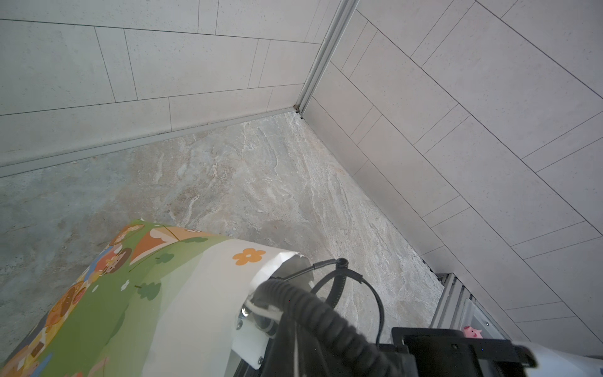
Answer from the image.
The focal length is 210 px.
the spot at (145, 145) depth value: 18.1 inches
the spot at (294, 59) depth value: 24.5 inches
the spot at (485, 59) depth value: 17.9 inches
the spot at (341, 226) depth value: 22.3 inches
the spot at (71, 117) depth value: 14.7 inches
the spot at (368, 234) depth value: 23.3 inches
